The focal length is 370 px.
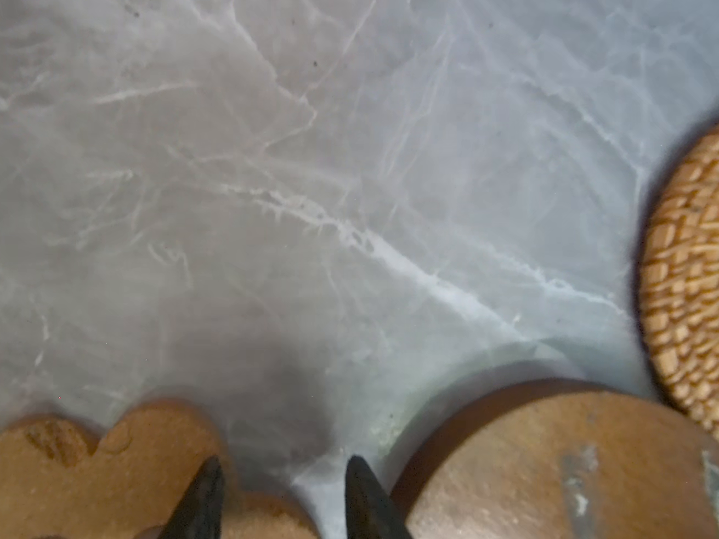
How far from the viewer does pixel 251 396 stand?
3.93 inches

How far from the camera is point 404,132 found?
0.360ft

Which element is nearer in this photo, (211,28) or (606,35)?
(211,28)

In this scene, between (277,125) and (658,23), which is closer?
(277,125)

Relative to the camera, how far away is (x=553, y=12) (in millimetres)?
120

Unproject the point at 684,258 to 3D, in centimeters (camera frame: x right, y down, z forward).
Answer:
(8.8, -0.3, 12.3)

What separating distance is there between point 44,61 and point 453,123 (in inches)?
4.54

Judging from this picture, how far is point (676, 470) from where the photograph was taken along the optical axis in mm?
117

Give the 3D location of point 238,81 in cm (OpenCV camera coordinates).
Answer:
(-3.4, -4.9, 9.8)

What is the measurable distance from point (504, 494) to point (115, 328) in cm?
11.2

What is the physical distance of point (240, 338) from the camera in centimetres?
9.9

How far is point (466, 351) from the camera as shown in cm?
11.5

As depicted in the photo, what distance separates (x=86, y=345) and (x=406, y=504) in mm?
96

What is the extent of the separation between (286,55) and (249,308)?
0.220 feet

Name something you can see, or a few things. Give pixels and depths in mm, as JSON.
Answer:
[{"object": "big brown disc", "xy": [542, 505], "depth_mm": 109}, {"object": "paw coaster", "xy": [69, 492], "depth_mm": 82}]

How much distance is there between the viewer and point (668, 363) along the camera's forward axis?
0.403ft

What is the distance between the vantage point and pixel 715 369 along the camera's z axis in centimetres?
12.6
